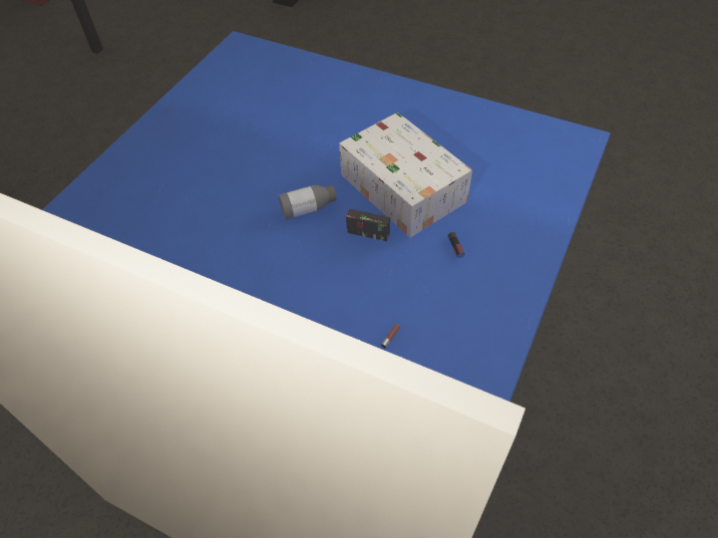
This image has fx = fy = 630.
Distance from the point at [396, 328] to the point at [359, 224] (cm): 21.2
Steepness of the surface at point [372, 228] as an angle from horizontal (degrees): 90
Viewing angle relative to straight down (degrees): 38
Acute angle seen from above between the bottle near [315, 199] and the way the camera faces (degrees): 72
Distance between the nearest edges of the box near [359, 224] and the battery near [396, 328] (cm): 17.8
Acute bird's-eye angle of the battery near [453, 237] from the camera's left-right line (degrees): 77
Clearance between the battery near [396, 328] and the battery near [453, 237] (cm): 17.6
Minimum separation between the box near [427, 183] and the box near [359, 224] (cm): 2.1
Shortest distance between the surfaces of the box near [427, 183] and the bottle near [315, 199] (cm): 4.7
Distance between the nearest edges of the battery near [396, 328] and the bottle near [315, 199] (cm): 27.7
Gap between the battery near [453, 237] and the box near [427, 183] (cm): 4.1
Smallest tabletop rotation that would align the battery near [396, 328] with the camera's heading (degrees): 34
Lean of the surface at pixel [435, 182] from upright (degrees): 90
